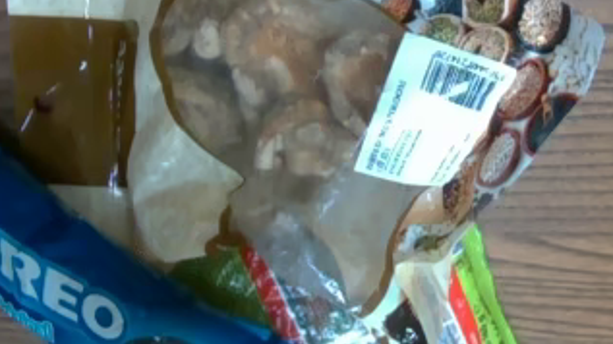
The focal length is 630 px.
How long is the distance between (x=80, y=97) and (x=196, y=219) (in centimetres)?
7.4

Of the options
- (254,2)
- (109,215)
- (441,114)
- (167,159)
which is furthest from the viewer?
(109,215)

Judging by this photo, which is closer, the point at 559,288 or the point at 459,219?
the point at 459,219

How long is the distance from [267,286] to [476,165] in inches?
3.94

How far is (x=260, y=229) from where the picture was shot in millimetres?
234

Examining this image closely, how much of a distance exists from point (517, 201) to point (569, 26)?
13.0 cm

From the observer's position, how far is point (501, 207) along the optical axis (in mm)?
300

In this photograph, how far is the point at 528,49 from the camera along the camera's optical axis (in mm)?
192

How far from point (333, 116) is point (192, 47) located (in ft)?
0.212

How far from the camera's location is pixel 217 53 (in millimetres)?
236

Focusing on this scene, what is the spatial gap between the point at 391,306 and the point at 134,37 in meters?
0.151

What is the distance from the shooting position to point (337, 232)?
21.5cm

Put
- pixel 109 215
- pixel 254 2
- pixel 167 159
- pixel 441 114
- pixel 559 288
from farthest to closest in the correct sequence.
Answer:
1. pixel 559 288
2. pixel 109 215
3. pixel 167 159
4. pixel 254 2
5. pixel 441 114

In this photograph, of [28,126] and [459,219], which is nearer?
[459,219]

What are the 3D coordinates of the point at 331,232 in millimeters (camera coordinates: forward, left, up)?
(215, -9, -21)

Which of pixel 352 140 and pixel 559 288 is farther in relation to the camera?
pixel 559 288

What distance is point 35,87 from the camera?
0.276 metres

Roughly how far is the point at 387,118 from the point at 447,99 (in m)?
0.020

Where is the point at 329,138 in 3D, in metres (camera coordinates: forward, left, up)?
(0.212, -0.008, 0.011)

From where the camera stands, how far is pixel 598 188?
0.299 m

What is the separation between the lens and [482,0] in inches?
7.72

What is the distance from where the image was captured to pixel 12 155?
278 mm

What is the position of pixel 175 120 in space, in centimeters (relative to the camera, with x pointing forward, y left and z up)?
(24.8, 4.9, 1.9)
